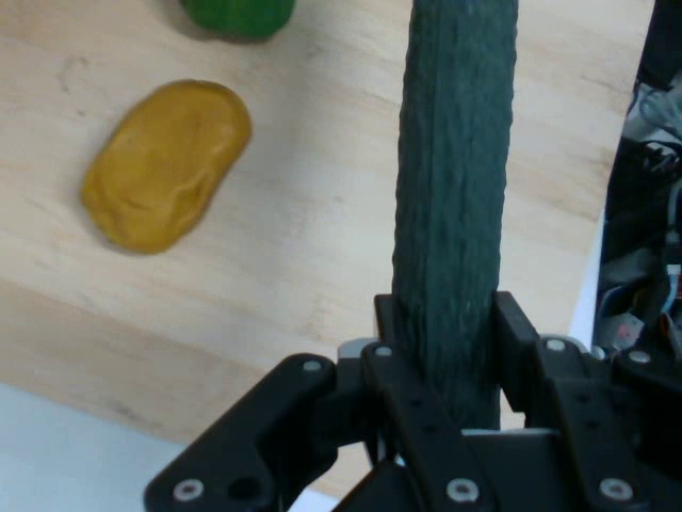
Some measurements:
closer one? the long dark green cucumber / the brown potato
long dark green cucumber
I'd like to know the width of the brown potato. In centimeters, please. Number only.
5.2
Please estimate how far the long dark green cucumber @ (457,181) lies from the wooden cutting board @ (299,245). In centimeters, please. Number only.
17.6
